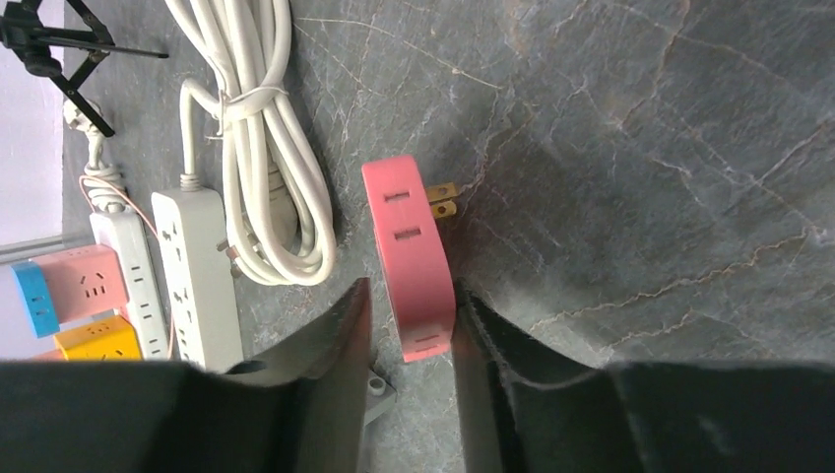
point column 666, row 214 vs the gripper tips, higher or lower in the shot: higher
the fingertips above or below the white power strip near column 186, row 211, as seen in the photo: below
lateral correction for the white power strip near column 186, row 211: left
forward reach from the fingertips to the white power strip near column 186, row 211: 4.4 in
